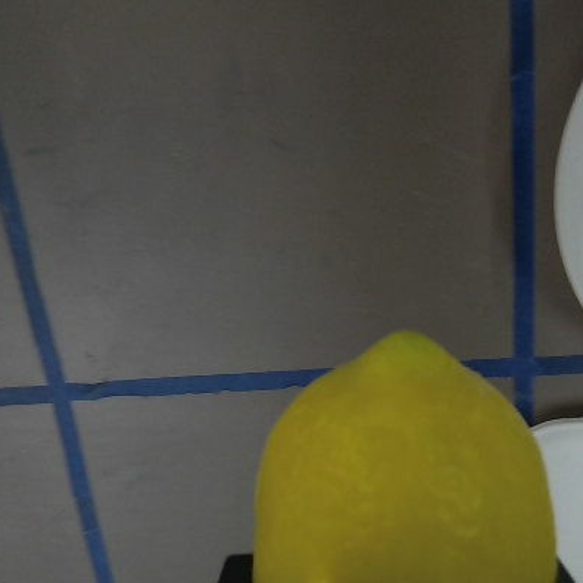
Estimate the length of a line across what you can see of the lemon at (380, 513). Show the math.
Actual size ~ 6.0 cm
Edge pixels: (256, 513), (551, 513)
Size in pixels = 551 - 256 = 295 px
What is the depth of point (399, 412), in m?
0.133
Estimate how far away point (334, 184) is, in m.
0.313
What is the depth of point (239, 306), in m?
0.335
